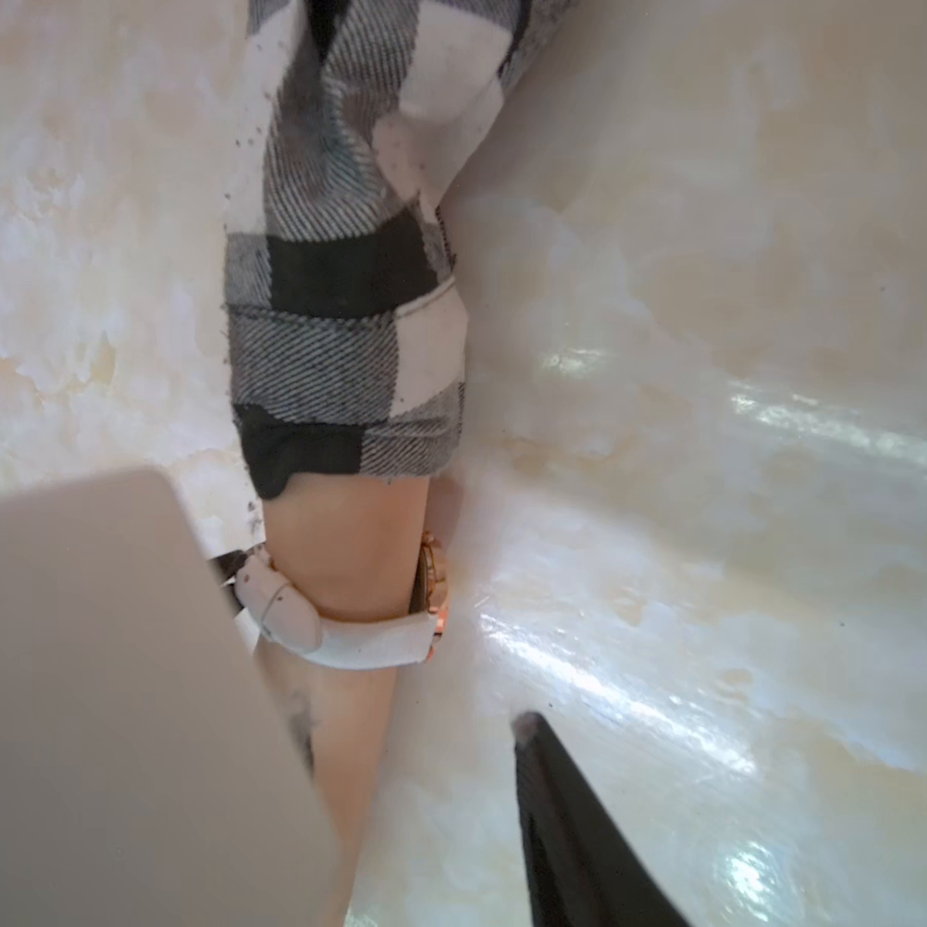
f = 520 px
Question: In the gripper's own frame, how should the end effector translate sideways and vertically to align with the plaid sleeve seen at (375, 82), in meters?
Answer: You'd move 0.005 m left and 0.102 m up.

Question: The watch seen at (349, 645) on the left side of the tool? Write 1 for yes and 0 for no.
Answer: 1

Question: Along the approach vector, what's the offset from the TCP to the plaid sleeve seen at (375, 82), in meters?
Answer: 0.043 m from the fingertips.

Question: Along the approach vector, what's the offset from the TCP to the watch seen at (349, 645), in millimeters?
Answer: Around 28 mm forward.

